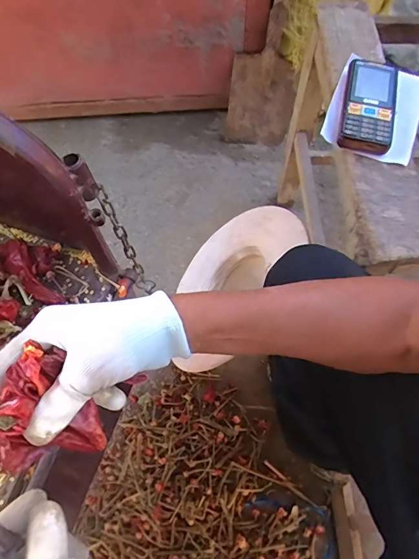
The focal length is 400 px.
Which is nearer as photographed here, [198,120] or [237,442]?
[237,442]

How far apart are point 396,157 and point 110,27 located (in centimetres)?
69.5

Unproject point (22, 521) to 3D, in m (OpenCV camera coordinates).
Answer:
(-0.123, 0.158, 0.265)

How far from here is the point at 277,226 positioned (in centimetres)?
73.5

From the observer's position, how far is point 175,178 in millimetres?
987

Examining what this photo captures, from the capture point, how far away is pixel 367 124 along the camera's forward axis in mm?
445

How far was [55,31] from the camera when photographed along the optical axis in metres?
0.851

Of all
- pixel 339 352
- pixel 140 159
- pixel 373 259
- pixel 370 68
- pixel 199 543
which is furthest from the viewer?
pixel 140 159

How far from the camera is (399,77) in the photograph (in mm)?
479

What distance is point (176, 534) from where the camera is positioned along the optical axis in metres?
0.665

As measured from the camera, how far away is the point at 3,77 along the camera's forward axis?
93.9 centimetres

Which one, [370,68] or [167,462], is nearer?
[370,68]

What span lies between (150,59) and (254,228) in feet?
1.552

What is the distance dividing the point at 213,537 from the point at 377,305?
549 mm

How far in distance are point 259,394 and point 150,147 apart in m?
0.657

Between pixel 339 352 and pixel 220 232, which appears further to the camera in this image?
pixel 220 232

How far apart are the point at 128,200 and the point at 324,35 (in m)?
0.551

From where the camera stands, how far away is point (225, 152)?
3.337 feet

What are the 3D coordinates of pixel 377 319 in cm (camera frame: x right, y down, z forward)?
(13.6, 3.2, 32.7)

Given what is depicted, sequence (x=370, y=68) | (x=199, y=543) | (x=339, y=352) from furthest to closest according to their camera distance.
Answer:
(x=199, y=543) > (x=370, y=68) > (x=339, y=352)

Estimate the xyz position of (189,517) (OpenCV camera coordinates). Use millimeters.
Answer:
(-33, 389, 660)

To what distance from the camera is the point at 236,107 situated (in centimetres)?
97.4

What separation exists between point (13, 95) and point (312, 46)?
2.434ft
